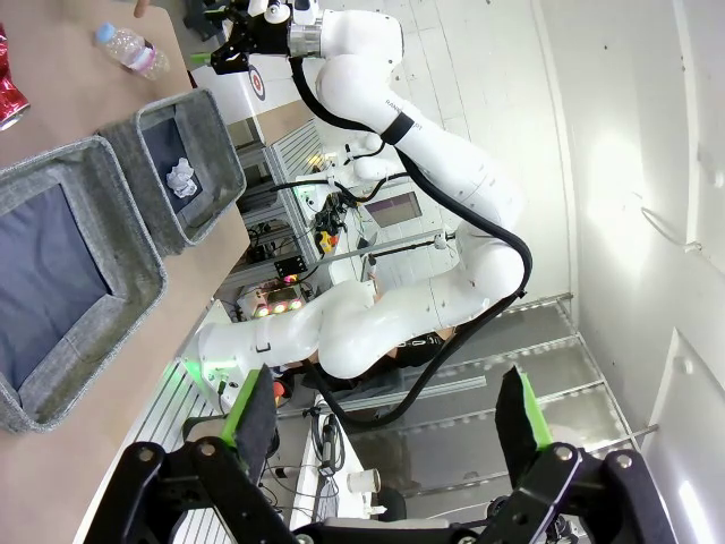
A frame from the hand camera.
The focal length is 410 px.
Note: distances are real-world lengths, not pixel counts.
straight-line distance the spot at pixel (438, 77) to the spot at pixel (306, 212) - 1.8 m
distance from camera to the spot at pixel (701, 374) - 1.8 m
the spot at pixel (438, 77) depth from viewpoint - 3.0 m
estimated depth of the spot at pixel (487, 65) - 2.9 m
